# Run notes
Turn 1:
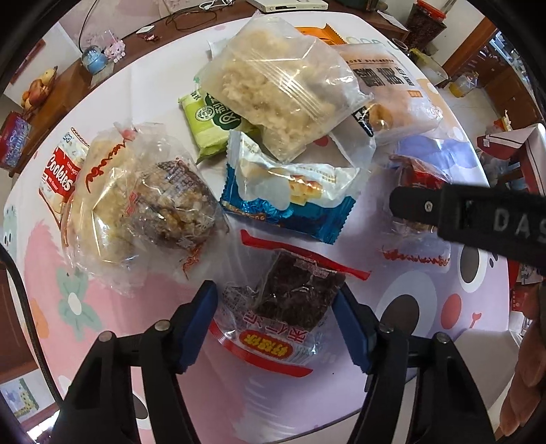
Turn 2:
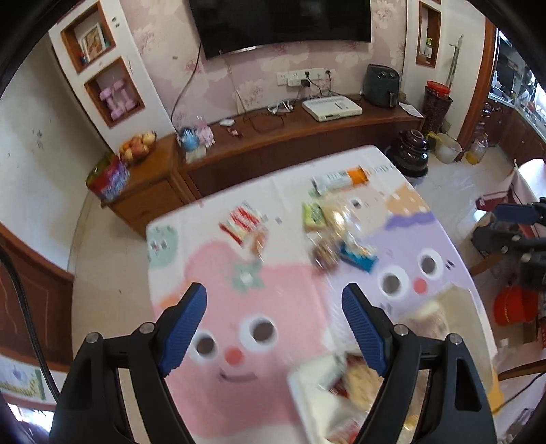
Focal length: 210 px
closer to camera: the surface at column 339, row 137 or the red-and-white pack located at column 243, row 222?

red-and-white pack located at column 243, row 222

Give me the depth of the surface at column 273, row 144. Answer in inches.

43.8

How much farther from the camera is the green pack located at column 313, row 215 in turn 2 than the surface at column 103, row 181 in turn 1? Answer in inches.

12.7

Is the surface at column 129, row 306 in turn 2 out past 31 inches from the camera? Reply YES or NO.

YES

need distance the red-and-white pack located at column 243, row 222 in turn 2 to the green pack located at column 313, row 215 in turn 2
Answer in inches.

5.8

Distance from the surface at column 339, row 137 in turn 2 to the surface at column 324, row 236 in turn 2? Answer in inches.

41.2

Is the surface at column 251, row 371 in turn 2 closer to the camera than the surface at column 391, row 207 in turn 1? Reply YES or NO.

NO

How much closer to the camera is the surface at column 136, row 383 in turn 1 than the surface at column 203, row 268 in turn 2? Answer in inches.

11.6

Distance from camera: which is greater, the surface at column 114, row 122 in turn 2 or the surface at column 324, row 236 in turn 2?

surface at column 114, row 122 in turn 2

